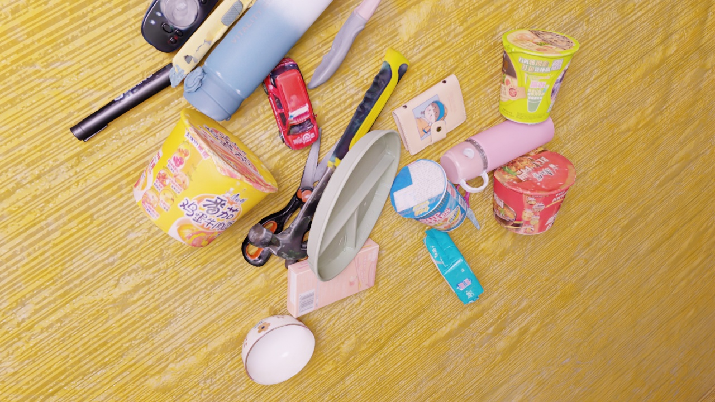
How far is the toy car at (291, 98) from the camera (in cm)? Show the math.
Edges: (280, 61), (309, 146)
Real span across the line of sight ≈ 11.4 cm
Apparent span = √((309 − 280)² + (146 − 61)²) = 90 px
Focal length ≈ 510 px
Distance = focal length × real span / apparent span = 510 × 11.4 / 90 = 64.6 cm
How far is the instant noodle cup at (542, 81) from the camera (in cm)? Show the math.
Edges: (538, 29), (538, 123)
Real span across the line of sight ≈ 14.7 cm
Apparent span = 123 − 29 = 94 px
Distance = focal length × real span / apparent span = 510 × 14.7 / 94 = 79.8 cm
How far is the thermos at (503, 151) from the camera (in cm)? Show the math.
Edges: (447, 178), (552, 120)
Real span across the line of sight ≈ 19.8 cm
Apparent span = √((552 − 447)² + (178 − 120)²) = 120 px
Distance = focal length × real span / apparent span = 510 × 19.8 / 120 = 84.2 cm
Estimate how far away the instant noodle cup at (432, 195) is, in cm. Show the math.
Edges: (390, 198), (464, 199)
Real span across the line of sight ≈ 11.9 cm
Apparent span = √((464 − 390)² + (199 − 198)²) = 74 px
Distance = focal length × real span / apparent span = 510 × 11.9 / 74 = 82.0 cm
